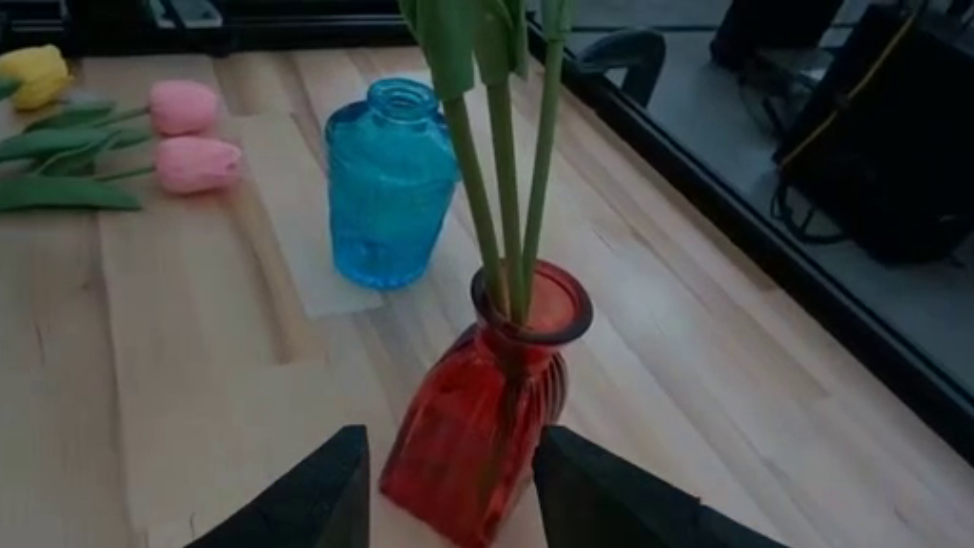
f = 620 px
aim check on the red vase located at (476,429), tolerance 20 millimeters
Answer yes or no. No.
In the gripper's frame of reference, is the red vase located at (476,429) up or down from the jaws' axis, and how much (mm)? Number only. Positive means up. -43
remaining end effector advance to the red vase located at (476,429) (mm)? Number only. 88
